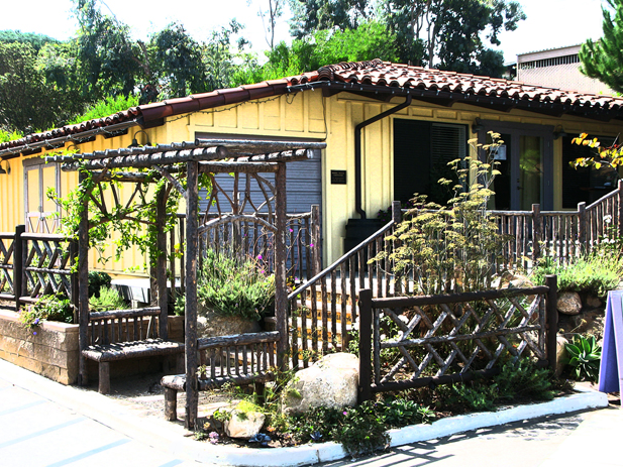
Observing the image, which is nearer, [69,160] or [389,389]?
[389,389]

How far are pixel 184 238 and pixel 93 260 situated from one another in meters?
4.05

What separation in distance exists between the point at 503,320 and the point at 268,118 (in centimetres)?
537

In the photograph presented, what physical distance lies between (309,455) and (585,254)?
5451 mm

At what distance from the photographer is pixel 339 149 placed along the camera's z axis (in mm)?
10574

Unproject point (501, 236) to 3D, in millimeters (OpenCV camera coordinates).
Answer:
(1868, 30, 6300)

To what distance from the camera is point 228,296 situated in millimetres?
7012

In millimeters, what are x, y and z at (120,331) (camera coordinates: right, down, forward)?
(-2101, 1078, 7085)

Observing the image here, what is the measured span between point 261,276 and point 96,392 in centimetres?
213

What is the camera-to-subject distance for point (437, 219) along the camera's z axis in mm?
6224

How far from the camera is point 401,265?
6067 mm

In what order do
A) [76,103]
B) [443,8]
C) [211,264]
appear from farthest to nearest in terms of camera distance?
1. [76,103]
2. [443,8]
3. [211,264]

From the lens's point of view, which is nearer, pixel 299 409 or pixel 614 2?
pixel 299 409

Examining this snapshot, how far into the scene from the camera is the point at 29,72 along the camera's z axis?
36.5m

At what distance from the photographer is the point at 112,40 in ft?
86.2

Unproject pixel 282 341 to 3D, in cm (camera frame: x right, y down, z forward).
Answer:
(-26, 97, 575)

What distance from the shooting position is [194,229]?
5.15 meters

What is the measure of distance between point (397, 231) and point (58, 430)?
11.7ft

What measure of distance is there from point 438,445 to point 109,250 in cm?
727

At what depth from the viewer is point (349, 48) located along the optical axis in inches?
1059

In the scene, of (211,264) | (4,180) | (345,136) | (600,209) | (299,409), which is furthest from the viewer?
(4,180)

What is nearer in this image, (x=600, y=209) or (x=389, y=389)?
(x=389, y=389)

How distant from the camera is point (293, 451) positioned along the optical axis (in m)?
4.59
